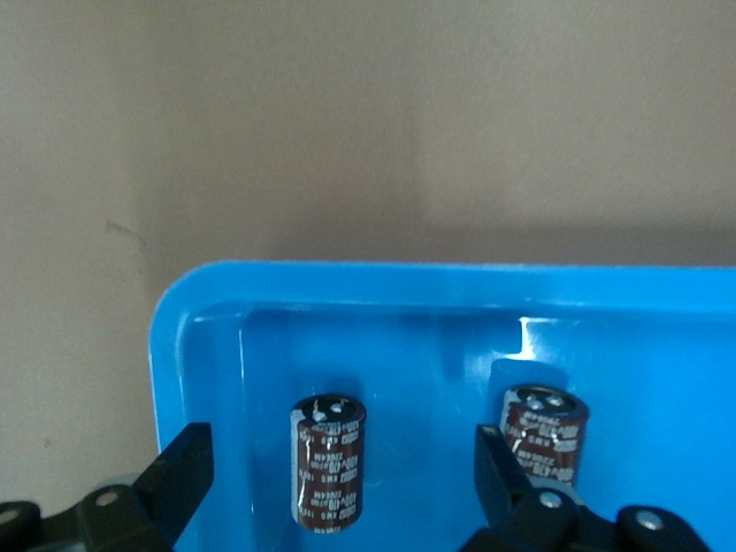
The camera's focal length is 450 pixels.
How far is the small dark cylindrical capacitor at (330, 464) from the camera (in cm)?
17.4
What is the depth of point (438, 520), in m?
0.198
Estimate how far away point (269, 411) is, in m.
0.198
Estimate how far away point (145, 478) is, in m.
0.116
